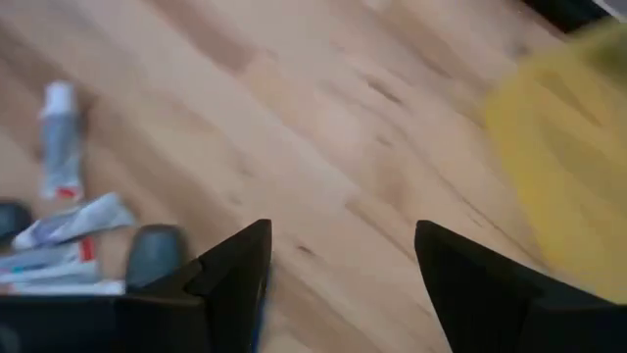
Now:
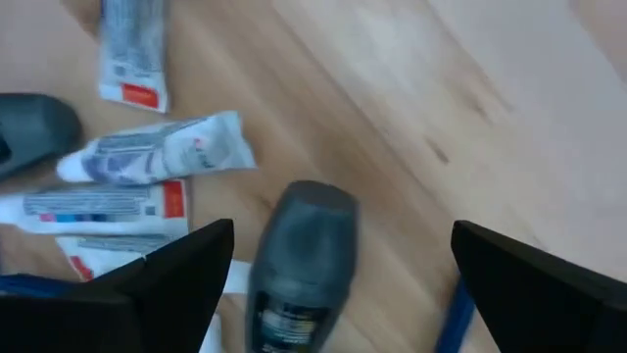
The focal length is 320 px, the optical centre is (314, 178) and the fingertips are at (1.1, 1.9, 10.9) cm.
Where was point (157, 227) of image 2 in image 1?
[76, 269]
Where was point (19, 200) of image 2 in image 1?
out of view
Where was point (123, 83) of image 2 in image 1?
[56, 188]
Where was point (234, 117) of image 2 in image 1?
[114, 194]
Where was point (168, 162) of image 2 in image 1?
[79, 225]
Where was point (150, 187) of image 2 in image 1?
[71, 244]
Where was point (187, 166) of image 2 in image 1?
[91, 225]
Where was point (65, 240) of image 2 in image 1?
[16, 284]
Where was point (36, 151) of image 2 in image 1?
[1, 232]
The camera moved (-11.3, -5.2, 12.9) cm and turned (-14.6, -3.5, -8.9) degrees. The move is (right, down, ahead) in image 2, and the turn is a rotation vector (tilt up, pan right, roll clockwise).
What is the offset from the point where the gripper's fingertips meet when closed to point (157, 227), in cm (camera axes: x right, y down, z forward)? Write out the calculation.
Match in image 1: (76, 269)
Lens distortion: small
With the camera's turn undone = (76, 269) rotated by (14.6, 3.5, 8.9) degrees = (106, 150)
Shift in y = 150 − 227 = -77 px
Pixels from centre = 150 − 178 = -28 px
Depth = (focal length × move down − pixels from centre × move ahead) / shift = (320 × (-5.2) − (-28) × 12.9) / (-77) = (-1664 − (-361.2)) / (-77) = -1302.8 / (-77) = 16.9 cm
Right of the camera = (x − centre x) × depth / focal length = (157 − 314) × 16.9 / 320 = -8.3 cm
Down from the camera = (y − centre y) × depth / focal length = (227 − 178) × 16.9 / 320 = 2.6 cm
From the fingertips = (right, down, depth) − fingertips = (-8.3, 2.6, 16.9) − (1.1, 1.9, 10.9) = (-9.4, 0.7, 6.0) cm
If I closed now, would that point be between the fingertips? no
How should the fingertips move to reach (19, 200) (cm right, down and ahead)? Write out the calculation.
Match in image 1: out of view, so can't triangulate
Depth by eye ≈ 17.0 cm
Right of the camera ≈ -15.9 cm
Down from the camera ≈ 1.2 cm
From the fingertips = (right, down, depth) − fingertips = (-15.9, 1.2, 17.0) − (1.1, 1.9, 10.9) = (-17.0, -0.7, 6.1) cm
If I closed now, would that point be between the fingertips? no
